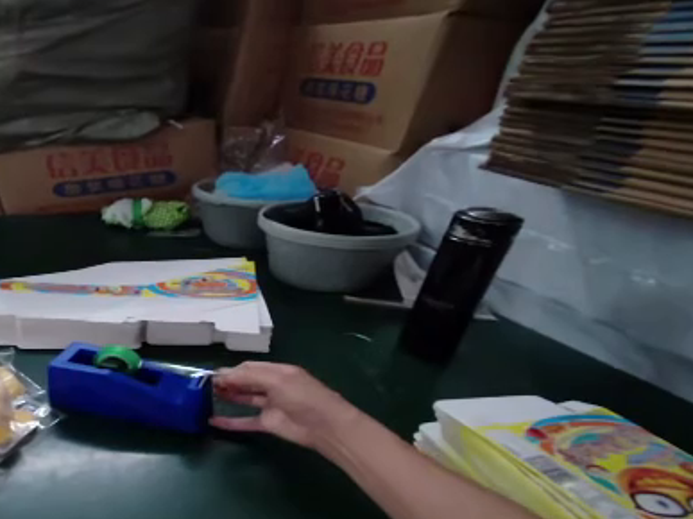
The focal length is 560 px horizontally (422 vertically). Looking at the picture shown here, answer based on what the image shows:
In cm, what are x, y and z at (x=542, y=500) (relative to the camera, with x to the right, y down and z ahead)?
(12.6, 21.3, 41.1)

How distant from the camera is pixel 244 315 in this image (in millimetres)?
645

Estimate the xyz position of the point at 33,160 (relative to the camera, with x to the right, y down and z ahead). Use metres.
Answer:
(-0.600, -0.273, 1.026)

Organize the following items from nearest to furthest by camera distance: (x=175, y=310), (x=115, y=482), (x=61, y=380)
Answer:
1. (x=115, y=482)
2. (x=61, y=380)
3. (x=175, y=310)

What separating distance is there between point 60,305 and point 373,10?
2.546ft

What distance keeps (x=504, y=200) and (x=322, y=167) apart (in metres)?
0.371

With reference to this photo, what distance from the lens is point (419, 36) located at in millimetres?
949

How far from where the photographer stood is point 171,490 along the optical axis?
39.1cm

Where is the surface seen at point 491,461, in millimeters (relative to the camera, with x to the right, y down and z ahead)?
(104, 199, 451)

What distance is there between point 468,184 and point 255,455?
61.7 centimetres

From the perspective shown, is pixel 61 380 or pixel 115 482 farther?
pixel 61 380

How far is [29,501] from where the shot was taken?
0.343m

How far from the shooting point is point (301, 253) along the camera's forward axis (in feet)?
2.732

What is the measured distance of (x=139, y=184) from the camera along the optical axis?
113.7 cm

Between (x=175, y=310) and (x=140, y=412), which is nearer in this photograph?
(x=140, y=412)

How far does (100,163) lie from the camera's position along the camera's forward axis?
1.101 meters

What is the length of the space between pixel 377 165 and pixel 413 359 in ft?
1.570

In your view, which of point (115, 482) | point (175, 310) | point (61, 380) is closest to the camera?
point (115, 482)

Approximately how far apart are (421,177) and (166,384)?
2.122 ft

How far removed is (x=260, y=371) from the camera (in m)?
0.444

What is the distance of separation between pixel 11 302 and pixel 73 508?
358mm

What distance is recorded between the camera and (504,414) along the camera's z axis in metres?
0.508
